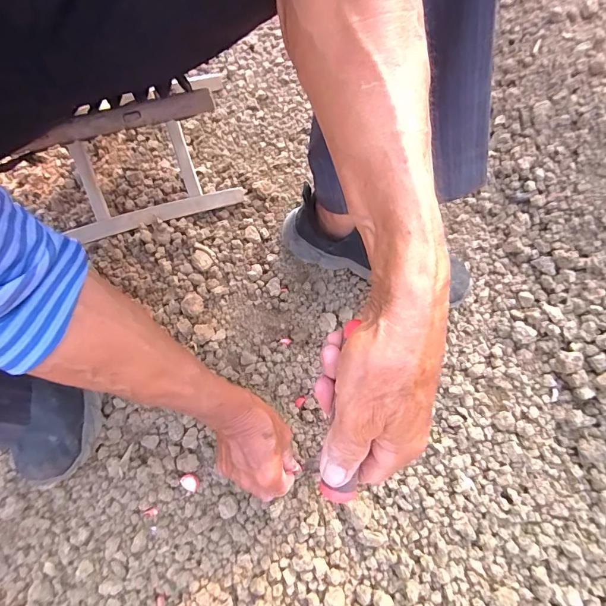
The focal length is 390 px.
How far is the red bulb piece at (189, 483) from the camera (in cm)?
49.2
